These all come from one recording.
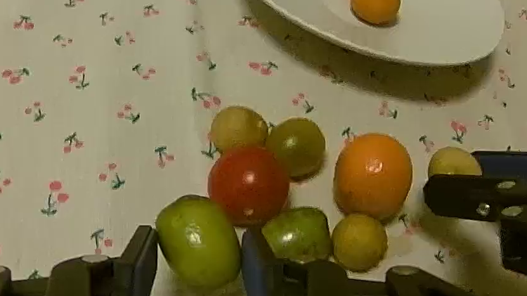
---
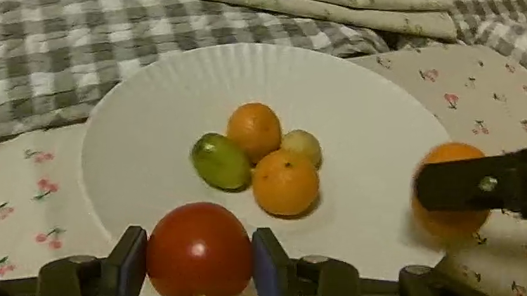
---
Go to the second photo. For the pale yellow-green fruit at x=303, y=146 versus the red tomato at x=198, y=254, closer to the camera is the red tomato.
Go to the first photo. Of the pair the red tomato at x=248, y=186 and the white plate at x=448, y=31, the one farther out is the white plate.
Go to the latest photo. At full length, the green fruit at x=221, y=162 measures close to 3.9 centimetres.
